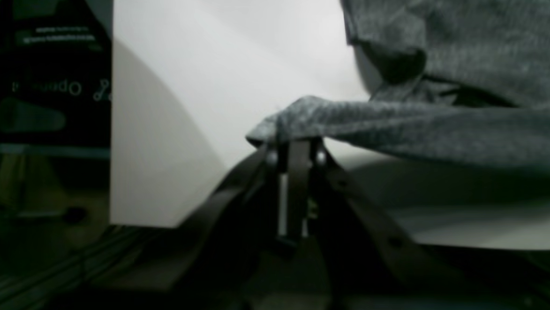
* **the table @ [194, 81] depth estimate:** 10.8 inches
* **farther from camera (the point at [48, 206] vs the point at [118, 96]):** The point at [48, 206]
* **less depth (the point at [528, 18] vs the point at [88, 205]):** The point at [528, 18]
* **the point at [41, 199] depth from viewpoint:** 47.2 inches
